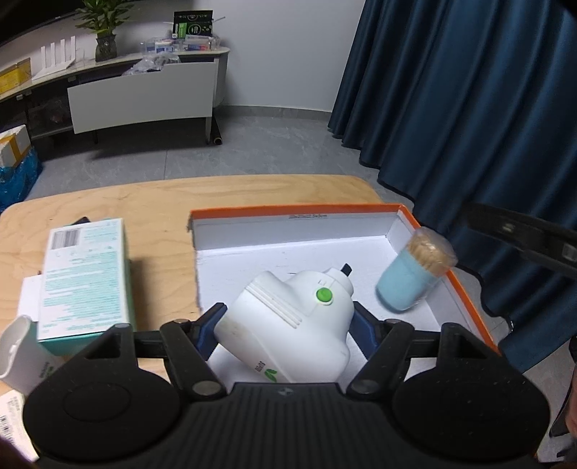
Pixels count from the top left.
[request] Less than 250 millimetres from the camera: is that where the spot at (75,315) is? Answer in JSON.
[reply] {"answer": true}
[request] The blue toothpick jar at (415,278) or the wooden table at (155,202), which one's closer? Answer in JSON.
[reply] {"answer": "blue toothpick jar"}
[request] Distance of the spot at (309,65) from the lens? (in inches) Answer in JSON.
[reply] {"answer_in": 42.4}
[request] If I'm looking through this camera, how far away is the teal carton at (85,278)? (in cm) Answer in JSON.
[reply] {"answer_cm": 12.6}
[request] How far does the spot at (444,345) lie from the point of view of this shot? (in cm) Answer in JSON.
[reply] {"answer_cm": 7.8}
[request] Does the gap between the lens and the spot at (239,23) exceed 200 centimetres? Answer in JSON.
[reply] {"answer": false}
